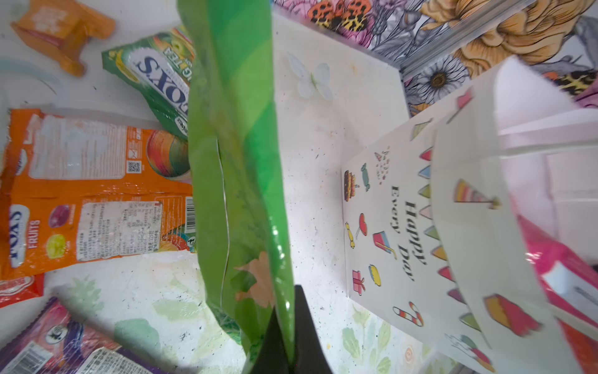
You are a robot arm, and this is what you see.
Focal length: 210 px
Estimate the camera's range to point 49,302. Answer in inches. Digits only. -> 6.7
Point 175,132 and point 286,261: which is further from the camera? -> point 175,132
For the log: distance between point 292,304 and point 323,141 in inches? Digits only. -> 13.4
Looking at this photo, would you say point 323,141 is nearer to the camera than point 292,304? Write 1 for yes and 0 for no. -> 0
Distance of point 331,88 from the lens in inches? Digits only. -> 17.1
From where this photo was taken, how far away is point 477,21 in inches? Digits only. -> 20.1
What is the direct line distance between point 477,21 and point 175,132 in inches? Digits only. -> 28.3
